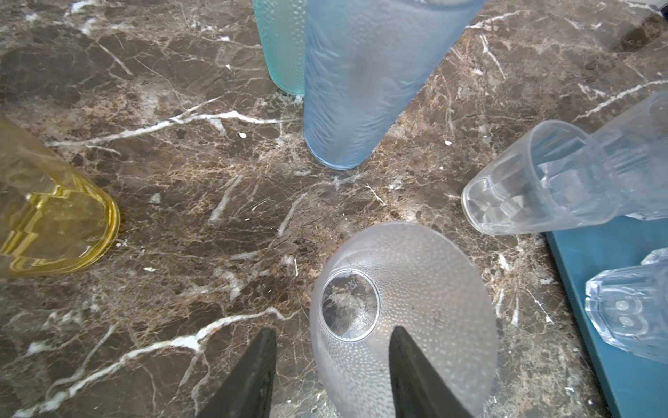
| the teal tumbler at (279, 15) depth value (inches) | 6.3 |
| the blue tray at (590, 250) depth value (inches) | 9.2 |
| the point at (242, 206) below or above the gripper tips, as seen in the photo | above |
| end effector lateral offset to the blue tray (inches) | 10.2 right |
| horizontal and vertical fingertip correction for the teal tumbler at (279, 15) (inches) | 1.4 left, then 4.9 up |
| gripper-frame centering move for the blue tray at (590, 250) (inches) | 10.2 right, then 2.1 down |
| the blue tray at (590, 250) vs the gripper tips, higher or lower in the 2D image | higher |
